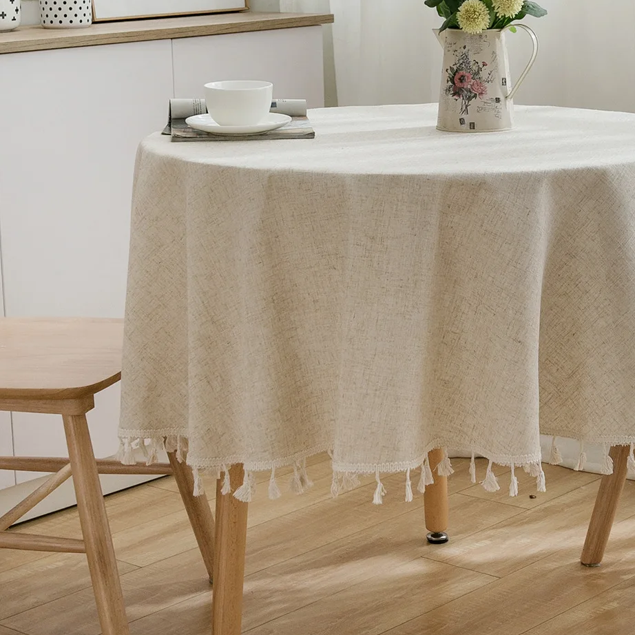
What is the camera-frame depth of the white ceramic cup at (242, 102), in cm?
201.2
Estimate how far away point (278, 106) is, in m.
2.066
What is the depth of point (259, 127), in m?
2.020
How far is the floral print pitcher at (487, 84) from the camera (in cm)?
205.7
